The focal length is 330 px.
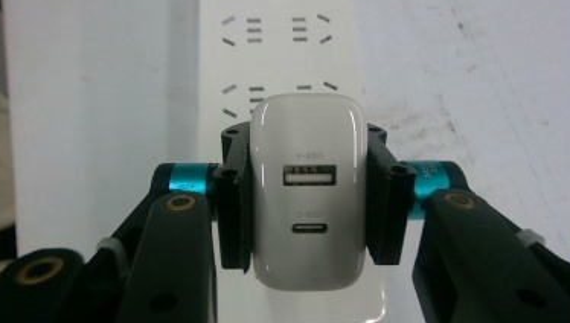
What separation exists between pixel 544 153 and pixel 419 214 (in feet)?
0.573

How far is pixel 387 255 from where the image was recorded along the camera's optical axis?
9.2cm

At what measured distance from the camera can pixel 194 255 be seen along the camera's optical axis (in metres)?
0.060

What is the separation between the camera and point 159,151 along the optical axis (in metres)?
0.194

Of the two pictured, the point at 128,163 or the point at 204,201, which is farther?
the point at 128,163

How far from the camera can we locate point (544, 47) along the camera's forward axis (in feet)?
0.752

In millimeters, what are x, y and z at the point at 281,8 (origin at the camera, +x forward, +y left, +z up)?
(189, 2, 87)

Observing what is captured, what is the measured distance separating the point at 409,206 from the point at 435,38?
18.1 centimetres

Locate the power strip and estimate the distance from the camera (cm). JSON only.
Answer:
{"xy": [279, 54], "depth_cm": 18.1}

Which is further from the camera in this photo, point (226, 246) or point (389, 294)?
point (389, 294)

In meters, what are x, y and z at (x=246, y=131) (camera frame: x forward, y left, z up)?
(0.113, 0.013, 0.010)

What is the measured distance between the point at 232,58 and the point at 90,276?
0.142 metres

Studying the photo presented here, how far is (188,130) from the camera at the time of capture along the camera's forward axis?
0.651 feet

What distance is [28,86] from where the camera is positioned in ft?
0.652

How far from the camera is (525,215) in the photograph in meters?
0.199

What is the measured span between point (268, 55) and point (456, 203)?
13.4 centimetres

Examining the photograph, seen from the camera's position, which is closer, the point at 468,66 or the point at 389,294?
the point at 389,294

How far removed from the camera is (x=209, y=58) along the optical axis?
0.178 metres
